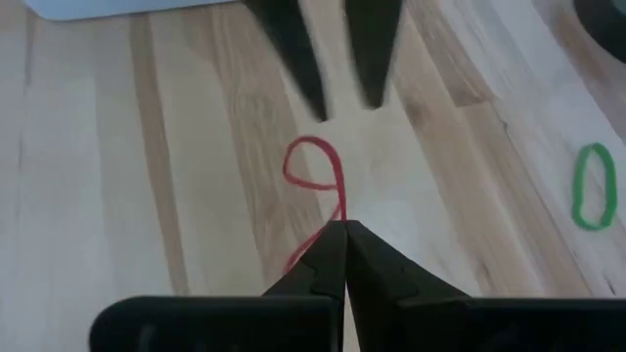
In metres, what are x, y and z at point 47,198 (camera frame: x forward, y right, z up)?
(0.196, -0.168, -0.013)

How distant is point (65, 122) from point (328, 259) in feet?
0.76

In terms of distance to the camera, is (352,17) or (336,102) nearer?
(352,17)

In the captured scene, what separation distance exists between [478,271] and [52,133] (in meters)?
0.30

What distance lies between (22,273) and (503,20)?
0.42m

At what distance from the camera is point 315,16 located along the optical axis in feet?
0.90

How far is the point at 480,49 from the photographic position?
0.28m

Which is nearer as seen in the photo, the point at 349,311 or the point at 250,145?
the point at 349,311

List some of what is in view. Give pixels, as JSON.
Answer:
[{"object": "thin red rubber band", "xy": [318, 186]}]

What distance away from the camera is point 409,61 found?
10.54 inches

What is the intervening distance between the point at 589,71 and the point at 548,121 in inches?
3.13

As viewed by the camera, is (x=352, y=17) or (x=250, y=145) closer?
(x=352, y=17)

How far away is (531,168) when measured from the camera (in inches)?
9.62

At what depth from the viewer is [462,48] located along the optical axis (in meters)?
0.28

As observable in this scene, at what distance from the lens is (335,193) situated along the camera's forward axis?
0.22m

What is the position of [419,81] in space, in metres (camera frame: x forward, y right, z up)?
(0.261, 0.086, 0.080)

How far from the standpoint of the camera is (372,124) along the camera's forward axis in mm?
242

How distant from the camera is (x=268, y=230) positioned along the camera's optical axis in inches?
8.08
